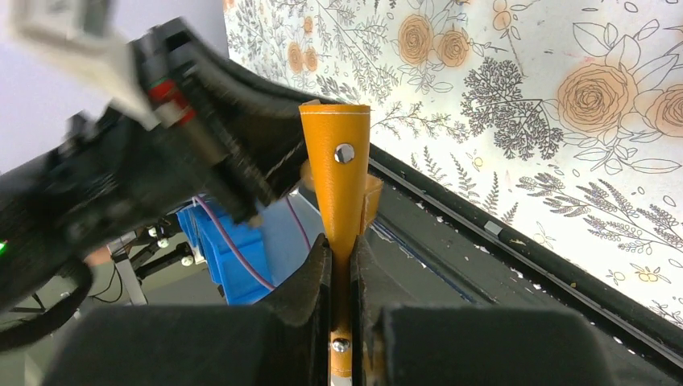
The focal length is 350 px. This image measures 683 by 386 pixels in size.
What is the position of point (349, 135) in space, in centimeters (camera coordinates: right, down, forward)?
(0.1, -2.0, 11.5)

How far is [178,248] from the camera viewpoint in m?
1.456

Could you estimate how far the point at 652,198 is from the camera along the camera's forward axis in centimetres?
19.4

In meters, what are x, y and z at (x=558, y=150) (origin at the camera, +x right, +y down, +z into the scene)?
(0.140, -0.030, 0.227)

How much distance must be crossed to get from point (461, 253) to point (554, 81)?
0.168m

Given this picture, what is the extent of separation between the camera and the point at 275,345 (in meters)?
0.035

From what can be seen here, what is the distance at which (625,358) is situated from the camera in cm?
23.1

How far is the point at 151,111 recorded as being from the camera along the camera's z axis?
14.8 cm

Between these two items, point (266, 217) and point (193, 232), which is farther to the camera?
point (193, 232)

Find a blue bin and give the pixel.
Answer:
[230,259]

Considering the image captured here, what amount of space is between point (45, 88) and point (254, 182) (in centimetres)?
63.9

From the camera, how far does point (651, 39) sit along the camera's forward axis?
175 mm

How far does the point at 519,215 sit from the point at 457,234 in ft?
0.219

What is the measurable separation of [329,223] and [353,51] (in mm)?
291

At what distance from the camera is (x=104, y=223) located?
17.5 centimetres

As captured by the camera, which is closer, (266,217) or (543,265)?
(543,265)

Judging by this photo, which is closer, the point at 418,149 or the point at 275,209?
the point at 418,149

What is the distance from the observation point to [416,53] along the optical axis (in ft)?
0.974
